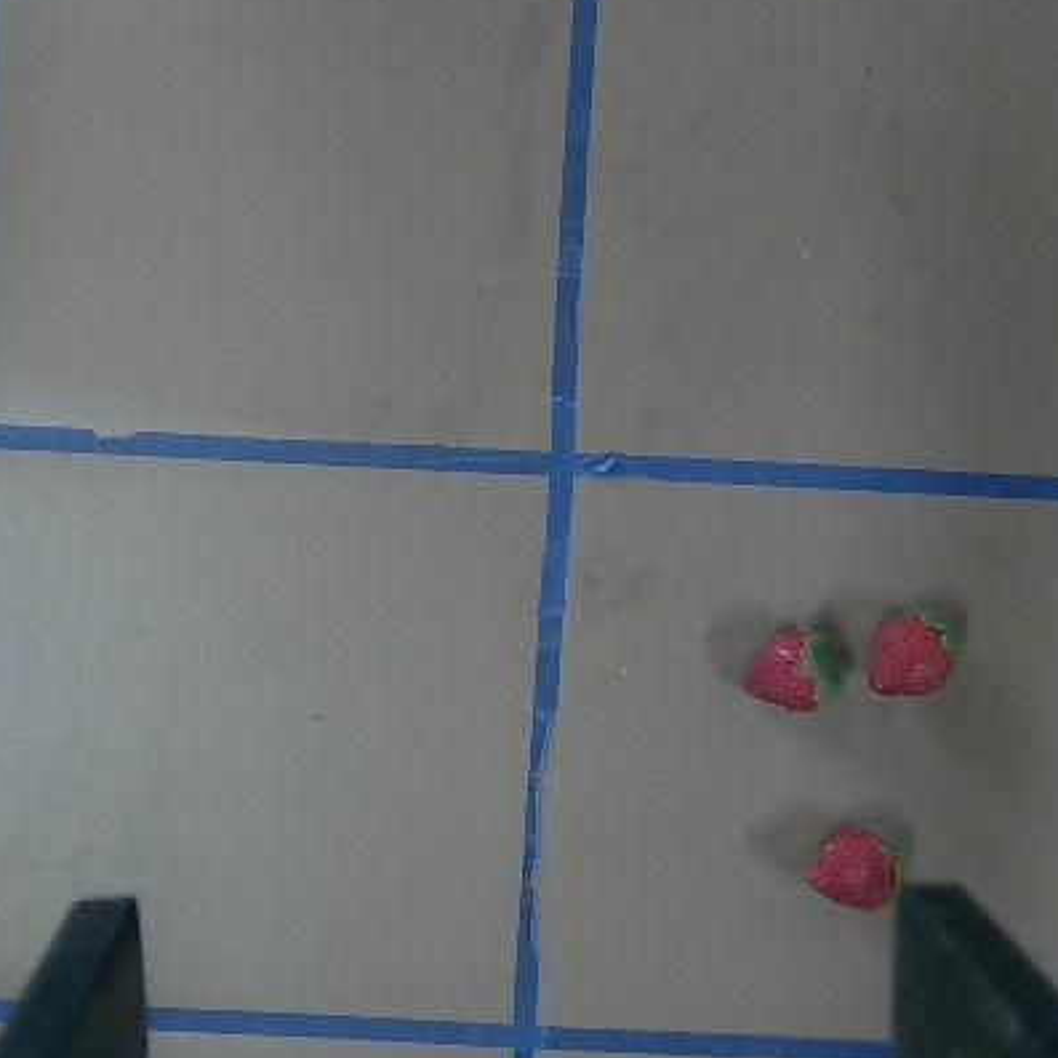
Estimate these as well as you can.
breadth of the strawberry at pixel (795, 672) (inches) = 1.3
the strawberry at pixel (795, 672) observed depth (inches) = 18.6
